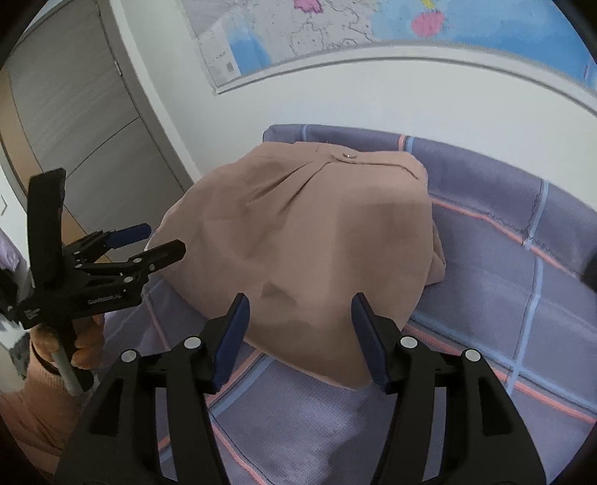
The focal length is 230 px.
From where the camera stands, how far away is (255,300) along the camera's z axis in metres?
0.158

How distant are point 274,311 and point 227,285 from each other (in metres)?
0.050

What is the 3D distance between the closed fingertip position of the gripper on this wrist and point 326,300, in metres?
0.018

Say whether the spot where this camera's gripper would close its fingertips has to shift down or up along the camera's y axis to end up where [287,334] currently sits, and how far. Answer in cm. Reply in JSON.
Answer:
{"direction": "down", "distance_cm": 2.4}

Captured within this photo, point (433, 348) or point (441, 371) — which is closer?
point (441, 371)

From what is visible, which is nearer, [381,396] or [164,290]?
[381,396]

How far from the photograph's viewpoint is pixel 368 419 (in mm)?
109

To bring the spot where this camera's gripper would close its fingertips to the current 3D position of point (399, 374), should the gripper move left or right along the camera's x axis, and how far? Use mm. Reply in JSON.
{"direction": "right", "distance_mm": 33}

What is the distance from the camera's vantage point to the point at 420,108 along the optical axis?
183mm

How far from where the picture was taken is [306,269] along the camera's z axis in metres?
0.156

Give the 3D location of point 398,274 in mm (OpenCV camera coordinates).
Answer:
(65, 22, 140)

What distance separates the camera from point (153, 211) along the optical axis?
1.088 metres

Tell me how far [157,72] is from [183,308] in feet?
3.337

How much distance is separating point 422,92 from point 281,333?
0.807 ft

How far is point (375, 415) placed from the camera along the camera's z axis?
0.361 ft

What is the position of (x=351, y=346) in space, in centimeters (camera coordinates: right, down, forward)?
(3.0, 6.2, 12.3)

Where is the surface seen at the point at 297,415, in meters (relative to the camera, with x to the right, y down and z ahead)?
(-0.001, 0.119, 0.124)

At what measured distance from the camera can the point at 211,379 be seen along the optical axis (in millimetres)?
61

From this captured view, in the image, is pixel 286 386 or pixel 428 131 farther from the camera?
pixel 428 131

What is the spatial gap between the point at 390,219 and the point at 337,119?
0.193 meters

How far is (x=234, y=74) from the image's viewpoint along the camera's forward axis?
35.5cm

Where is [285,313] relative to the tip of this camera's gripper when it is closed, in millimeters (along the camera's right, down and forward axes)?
(-10, 10, 15)

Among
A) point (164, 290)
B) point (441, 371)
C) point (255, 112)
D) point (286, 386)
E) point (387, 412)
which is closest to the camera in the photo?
point (441, 371)

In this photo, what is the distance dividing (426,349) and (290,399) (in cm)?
11.0

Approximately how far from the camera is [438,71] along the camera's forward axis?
13.7cm

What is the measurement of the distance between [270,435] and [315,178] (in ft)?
0.717

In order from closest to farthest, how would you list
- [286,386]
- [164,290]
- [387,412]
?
1. [387,412]
2. [286,386]
3. [164,290]
